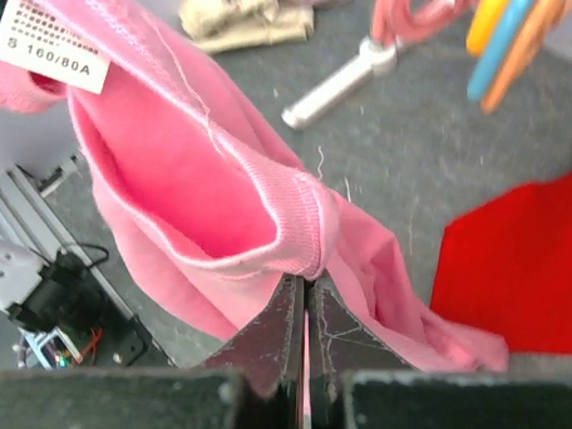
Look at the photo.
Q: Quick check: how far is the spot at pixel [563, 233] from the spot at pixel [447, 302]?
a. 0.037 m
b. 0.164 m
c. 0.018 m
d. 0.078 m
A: b
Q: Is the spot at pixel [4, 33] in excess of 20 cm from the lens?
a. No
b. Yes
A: a
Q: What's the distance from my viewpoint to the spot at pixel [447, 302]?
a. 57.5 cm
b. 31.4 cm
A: a
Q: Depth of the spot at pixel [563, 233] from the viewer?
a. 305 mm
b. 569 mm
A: b
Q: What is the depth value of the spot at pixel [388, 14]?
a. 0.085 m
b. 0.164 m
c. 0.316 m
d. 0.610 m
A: c
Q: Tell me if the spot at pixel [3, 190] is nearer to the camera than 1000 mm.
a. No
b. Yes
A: b
